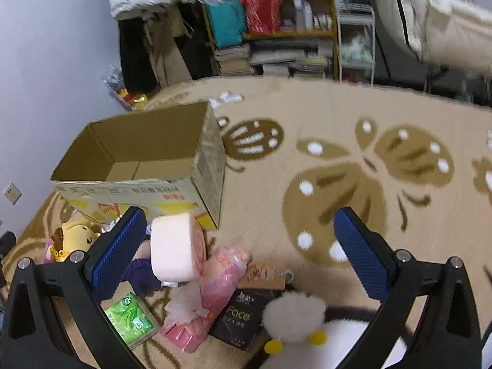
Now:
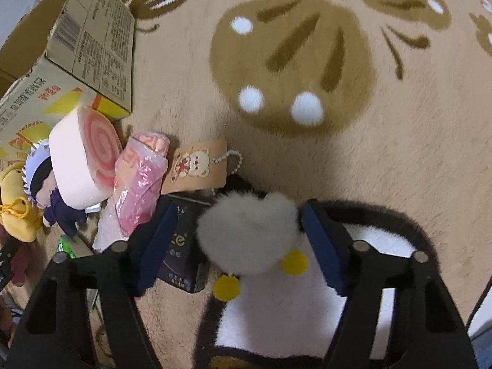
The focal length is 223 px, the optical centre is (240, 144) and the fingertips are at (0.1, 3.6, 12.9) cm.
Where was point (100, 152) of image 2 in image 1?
[197, 249]
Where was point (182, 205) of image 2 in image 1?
[252, 296]
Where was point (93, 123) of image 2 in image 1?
[196, 228]
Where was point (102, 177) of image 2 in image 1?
[196, 266]
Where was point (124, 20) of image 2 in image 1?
[221, 156]
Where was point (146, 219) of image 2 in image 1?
[225, 300]
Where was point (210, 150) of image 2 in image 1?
[275, 267]
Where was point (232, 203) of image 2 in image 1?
[290, 297]
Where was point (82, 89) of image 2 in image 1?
[198, 204]
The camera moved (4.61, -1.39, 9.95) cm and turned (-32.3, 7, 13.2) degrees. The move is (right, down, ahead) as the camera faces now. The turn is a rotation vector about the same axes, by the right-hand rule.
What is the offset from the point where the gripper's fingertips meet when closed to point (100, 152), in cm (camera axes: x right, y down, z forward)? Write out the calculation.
Match in image 1: (197, 249)
Lens distortion: too large to triangulate
Depth by eye ≈ 15.2 cm
Right of the camera ≈ -11.1 cm
Down from the camera ≈ 0.6 cm
Offset = (right, down, depth) - fingertips = (-11.1, 0.6, 15.2) - (0.1, 3.6, 12.9) = (-11.2, -3.0, 2.3) cm
If I closed now, would that point be between the fingertips? no
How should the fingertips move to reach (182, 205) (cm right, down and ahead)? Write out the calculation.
Match in image 1: (252, 296)
Lens distortion: too large to triangulate
Depth by eye ≈ 14.2 cm
Right of the camera ≈ -3.9 cm
Down from the camera ≈ 4.1 cm
Offset = (right, down, depth) - fingertips = (-3.9, 4.1, 14.2) - (0.1, 3.6, 12.9) = (-4.0, 0.5, 1.3) cm
If I closed now, would that point be between the fingertips? maybe
